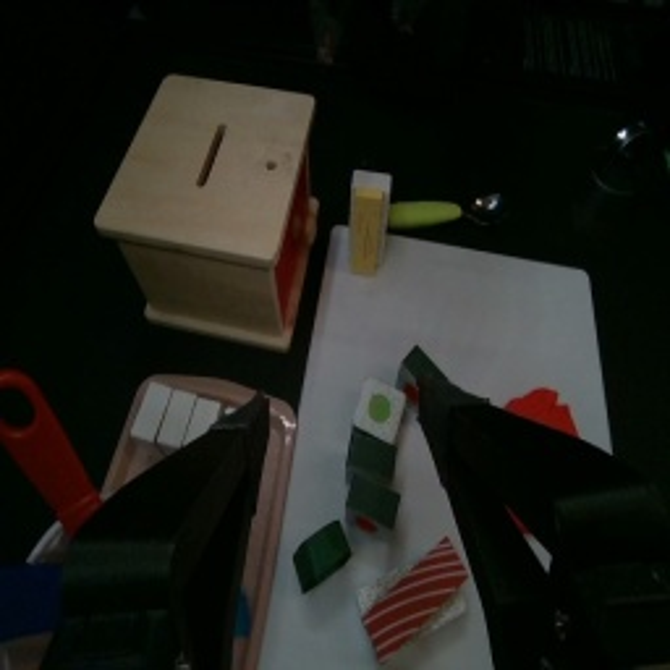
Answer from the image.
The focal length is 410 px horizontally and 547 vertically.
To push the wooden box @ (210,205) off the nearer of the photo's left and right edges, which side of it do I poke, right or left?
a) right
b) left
a
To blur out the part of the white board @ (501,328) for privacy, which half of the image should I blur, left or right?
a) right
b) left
a
